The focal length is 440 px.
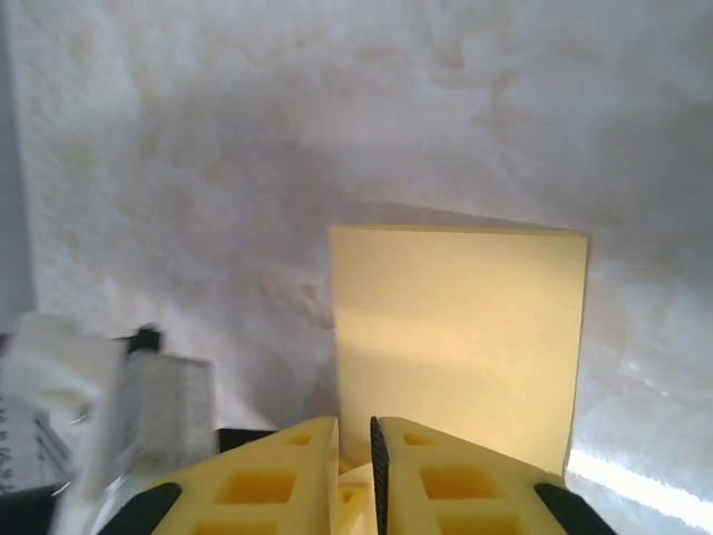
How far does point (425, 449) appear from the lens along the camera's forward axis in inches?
2.89

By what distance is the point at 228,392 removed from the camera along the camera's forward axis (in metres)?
0.27

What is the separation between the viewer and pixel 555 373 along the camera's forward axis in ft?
0.46

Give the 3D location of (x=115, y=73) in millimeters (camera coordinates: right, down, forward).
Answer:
(-179, -148, 322)

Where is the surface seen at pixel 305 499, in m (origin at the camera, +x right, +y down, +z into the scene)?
(-0.007, 0.032, 0.060)

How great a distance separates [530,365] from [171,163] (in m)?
0.25

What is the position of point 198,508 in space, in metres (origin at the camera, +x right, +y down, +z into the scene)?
(-0.021, 0.032, 0.058)

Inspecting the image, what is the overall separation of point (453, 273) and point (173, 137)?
21.2cm

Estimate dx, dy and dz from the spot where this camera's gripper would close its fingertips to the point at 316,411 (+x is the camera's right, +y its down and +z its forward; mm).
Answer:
(-20, 34, 125)

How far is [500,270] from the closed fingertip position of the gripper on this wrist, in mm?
80

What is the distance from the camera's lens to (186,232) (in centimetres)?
28.1

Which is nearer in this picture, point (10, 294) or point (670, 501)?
point (670, 501)

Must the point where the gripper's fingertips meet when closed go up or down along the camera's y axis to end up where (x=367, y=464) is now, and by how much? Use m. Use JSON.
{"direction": "down", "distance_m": 0.049}

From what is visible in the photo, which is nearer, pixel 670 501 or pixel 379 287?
pixel 670 501

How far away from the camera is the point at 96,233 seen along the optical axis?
38.7cm

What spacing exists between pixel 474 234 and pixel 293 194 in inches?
3.74

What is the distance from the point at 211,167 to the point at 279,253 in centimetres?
7.5

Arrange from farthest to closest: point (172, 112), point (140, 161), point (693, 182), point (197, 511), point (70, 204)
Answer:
point (70, 204) > point (140, 161) > point (172, 112) > point (693, 182) > point (197, 511)

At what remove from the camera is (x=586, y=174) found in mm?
127

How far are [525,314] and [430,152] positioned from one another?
6.6 cm

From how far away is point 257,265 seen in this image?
235 mm

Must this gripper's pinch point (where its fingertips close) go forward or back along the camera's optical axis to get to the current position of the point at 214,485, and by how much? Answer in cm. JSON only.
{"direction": "back", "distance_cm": 2.9}

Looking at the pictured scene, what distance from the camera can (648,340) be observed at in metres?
0.12

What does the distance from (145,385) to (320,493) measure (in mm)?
78

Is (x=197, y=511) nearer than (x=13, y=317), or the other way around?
(x=197, y=511)

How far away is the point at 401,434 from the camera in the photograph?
81 millimetres

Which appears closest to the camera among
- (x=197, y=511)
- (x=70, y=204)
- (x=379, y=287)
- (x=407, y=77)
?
(x=197, y=511)
